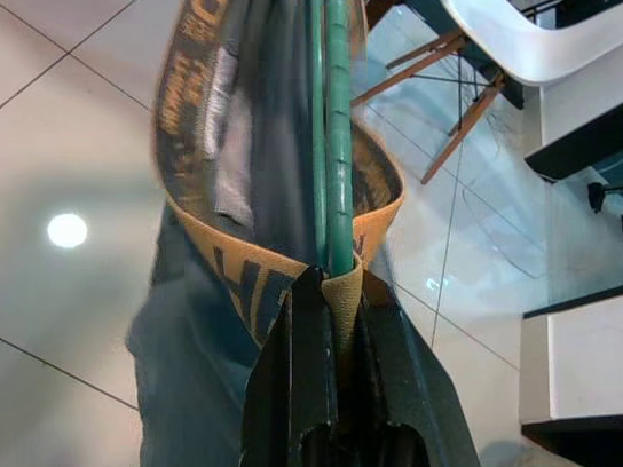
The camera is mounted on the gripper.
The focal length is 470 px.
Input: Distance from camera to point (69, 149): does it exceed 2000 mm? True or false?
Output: false
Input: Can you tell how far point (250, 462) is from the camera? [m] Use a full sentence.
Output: The estimated depth of point (250, 462) from the camera is 0.067 m.
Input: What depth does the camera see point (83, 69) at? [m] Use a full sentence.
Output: The depth of point (83, 69) is 0.968 m.
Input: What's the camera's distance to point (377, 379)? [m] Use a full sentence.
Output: Seen from the camera, point (377, 379) lies at a depth of 0.071 m.
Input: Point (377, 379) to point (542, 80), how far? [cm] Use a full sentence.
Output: The vector from point (377, 379) to point (542, 80) has a length of 123.6 cm.
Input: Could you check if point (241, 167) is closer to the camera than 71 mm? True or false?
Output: false
